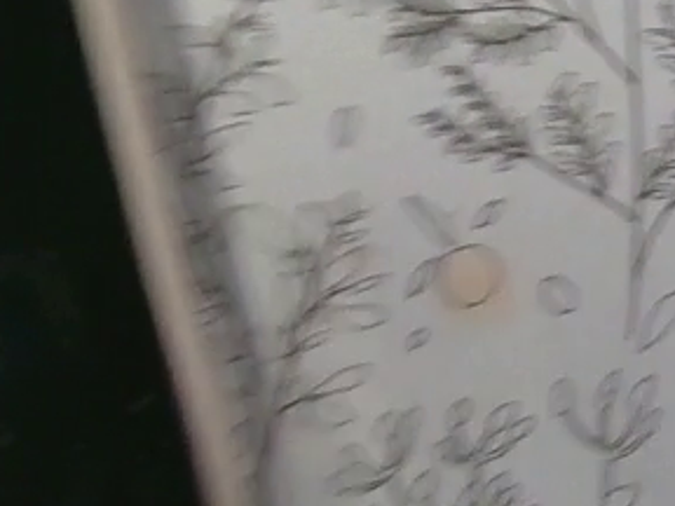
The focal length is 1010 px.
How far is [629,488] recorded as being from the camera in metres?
0.152

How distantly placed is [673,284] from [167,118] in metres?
0.077

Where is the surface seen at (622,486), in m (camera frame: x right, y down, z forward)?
(0.044, 0.036, 0.152)

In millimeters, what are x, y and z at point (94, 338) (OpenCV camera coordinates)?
(-31, 11, 137)

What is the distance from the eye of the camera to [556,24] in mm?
140

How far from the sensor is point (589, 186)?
144 mm

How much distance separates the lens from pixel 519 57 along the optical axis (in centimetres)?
14.0

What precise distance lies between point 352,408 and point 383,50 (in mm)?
51

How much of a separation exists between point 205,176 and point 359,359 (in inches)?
1.32

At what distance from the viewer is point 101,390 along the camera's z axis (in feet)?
0.452

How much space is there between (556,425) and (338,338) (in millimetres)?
36

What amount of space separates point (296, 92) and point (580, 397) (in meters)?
0.061

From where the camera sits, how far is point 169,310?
0.453 feet

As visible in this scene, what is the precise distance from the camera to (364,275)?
0.472 ft

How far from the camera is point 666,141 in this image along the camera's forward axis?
144 millimetres

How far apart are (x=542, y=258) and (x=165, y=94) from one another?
2.26 inches

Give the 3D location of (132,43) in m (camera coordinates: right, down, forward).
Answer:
(-0.026, -0.028, 0.137)

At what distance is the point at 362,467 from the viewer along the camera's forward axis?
148mm
